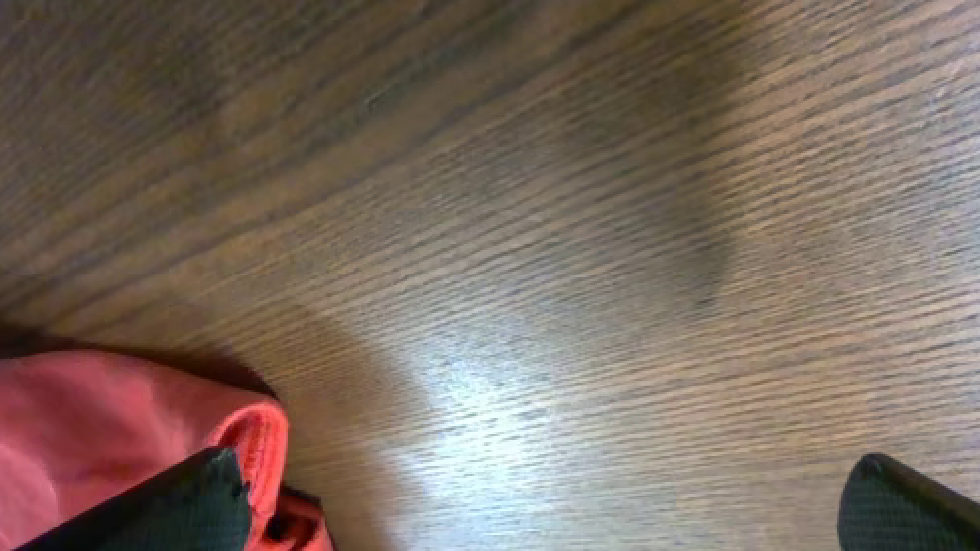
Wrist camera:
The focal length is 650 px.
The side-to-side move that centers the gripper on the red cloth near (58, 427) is 14.9 centimetres to the left.
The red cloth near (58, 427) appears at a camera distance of 19.4 centimetres.
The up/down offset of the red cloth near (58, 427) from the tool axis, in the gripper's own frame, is 6.0 centimetres down.
